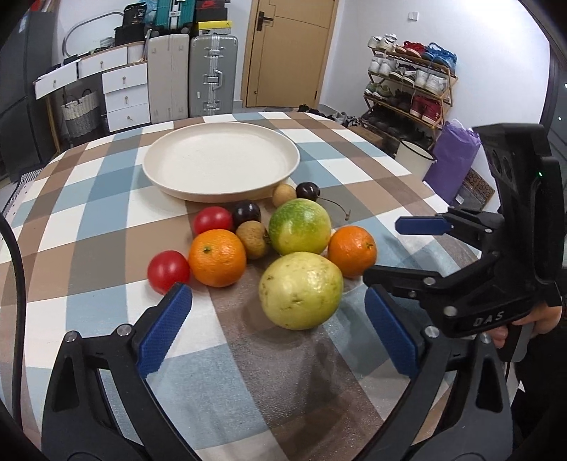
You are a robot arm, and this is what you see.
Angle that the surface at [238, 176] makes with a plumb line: 90 degrees
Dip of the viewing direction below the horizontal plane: 45 degrees
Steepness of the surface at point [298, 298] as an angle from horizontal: 40 degrees
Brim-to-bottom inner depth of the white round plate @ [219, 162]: 2.6 centimeters
